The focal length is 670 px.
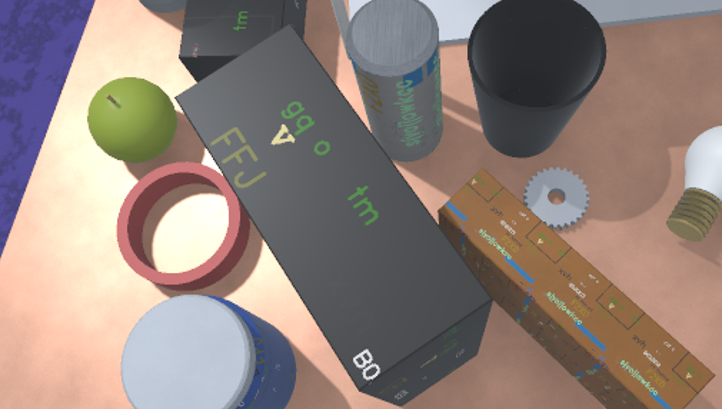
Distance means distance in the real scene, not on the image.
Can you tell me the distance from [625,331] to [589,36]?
18.1 cm

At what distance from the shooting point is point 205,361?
36.4 cm

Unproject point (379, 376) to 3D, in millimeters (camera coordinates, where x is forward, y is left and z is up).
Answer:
(252, -7, -66)

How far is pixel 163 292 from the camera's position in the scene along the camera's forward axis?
0.492m

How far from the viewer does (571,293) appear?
1.188 feet

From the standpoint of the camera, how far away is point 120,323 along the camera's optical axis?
1.603 feet

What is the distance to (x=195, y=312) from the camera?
14.70 inches

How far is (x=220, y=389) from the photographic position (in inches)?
14.07

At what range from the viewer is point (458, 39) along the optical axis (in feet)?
1.703

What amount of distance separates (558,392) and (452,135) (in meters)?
0.199

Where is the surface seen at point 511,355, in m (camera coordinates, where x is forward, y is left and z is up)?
(0.443, -0.101, -0.102)

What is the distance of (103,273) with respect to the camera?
503 mm

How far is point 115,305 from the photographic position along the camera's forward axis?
49.4cm

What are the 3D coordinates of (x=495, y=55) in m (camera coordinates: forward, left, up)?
(0.456, -0.091, 0.101)
